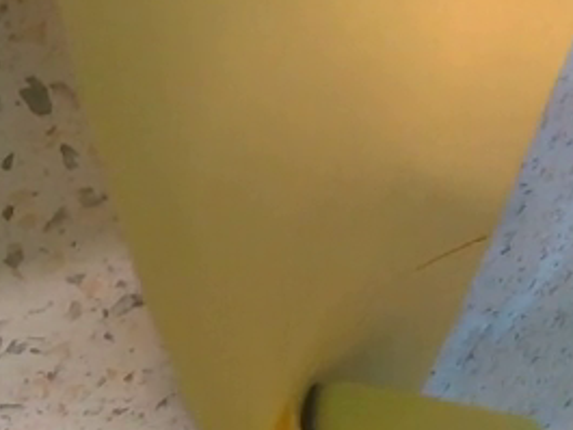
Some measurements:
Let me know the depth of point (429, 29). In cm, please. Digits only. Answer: 12.1
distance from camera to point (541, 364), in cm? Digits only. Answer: 25.6
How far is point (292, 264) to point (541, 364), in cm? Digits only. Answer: 16.2
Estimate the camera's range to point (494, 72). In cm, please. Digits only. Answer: 13.8
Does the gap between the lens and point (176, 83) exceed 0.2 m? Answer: Nope.
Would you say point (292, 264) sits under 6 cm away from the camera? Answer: Nope.
